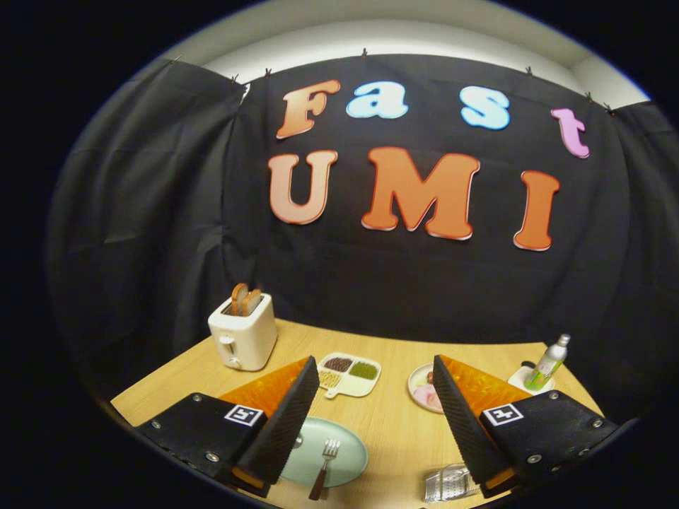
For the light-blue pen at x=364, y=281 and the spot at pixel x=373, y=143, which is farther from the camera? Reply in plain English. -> I don't see the light-blue pen anywhere in the frame.
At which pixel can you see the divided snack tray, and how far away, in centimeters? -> x=348, y=373, 51.1 centimetres
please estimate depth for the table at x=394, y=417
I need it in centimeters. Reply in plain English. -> Around 35.3 centimetres.
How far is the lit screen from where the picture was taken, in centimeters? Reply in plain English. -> I can't tell, because I don't see any lit screen.
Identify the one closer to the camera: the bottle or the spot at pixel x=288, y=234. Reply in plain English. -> The bottle, it seems.
